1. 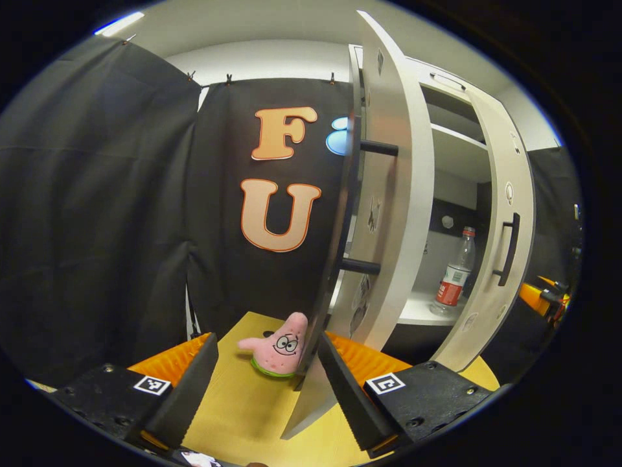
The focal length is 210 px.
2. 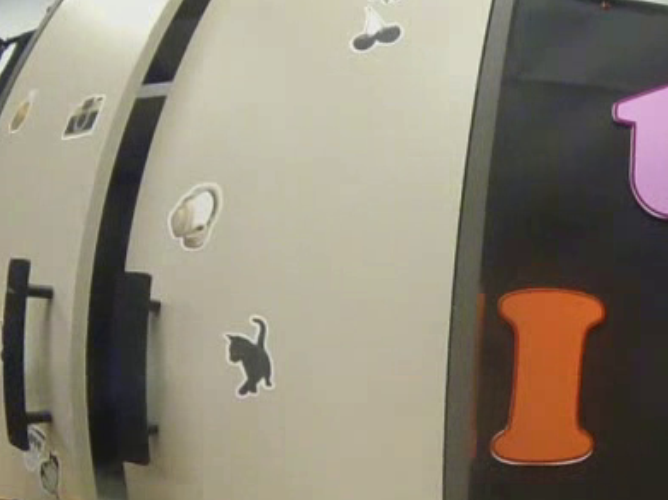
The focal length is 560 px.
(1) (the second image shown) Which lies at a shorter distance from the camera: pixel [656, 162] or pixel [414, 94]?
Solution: pixel [414, 94]
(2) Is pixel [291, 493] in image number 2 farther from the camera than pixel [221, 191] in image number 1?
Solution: No.
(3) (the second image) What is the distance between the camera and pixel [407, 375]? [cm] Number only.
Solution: 34.2
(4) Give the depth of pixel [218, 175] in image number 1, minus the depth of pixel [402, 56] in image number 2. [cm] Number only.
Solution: 40.2
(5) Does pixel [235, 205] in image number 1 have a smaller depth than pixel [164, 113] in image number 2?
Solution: No.
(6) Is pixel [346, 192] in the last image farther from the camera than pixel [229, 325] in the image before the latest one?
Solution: No.
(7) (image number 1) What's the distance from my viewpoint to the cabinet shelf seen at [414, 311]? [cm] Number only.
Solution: 40.9
